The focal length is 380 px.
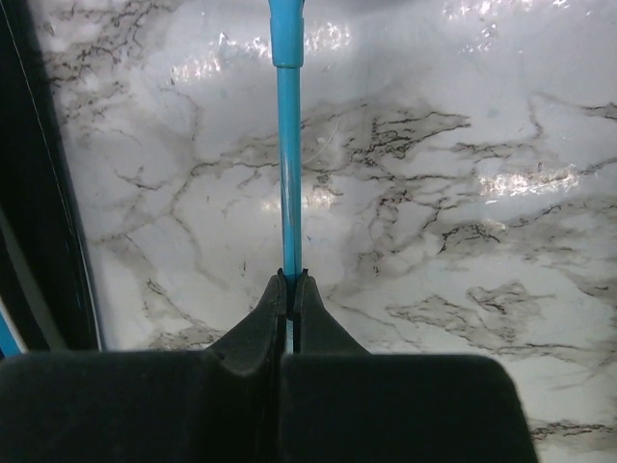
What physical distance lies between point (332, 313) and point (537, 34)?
155mm

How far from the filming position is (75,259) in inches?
9.70

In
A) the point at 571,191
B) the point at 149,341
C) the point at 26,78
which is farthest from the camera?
the point at 149,341

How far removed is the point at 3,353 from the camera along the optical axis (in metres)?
0.237

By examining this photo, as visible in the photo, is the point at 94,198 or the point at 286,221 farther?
the point at 94,198

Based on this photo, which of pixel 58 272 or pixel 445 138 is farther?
pixel 58 272

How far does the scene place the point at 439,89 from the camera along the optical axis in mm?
150

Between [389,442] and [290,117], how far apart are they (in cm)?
10.0

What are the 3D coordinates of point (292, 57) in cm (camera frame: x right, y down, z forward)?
(-0.5, -5.0, 10.7)

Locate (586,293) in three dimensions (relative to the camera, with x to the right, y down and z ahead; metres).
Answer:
(0.122, 0.027, 0.165)

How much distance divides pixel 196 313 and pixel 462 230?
16.8 cm

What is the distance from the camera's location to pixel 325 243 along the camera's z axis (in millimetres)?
194

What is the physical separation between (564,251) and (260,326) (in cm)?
14.0

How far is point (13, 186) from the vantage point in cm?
21.8

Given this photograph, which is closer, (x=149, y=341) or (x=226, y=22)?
(x=226, y=22)

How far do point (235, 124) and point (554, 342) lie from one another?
18.5cm

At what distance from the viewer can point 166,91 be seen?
185 mm

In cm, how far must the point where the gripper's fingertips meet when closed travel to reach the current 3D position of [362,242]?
5.2

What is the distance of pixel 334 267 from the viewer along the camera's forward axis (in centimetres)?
19.8

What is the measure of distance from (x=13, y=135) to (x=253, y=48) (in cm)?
15.0

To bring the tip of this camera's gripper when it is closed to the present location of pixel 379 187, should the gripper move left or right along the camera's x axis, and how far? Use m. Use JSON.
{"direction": "right", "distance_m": 0.037}

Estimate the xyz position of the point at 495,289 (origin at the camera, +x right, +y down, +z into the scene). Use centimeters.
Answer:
(8.7, 2.6, 17.7)

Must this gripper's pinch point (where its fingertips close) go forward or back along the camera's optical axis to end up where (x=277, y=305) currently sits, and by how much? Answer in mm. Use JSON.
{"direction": "back", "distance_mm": 40}

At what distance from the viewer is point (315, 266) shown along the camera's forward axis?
201mm

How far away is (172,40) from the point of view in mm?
174

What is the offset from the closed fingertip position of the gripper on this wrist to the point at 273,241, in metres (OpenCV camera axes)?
(-0.014, -0.015, 0.053)

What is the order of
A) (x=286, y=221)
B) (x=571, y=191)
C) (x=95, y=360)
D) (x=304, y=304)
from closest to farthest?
1. (x=95, y=360)
2. (x=304, y=304)
3. (x=286, y=221)
4. (x=571, y=191)
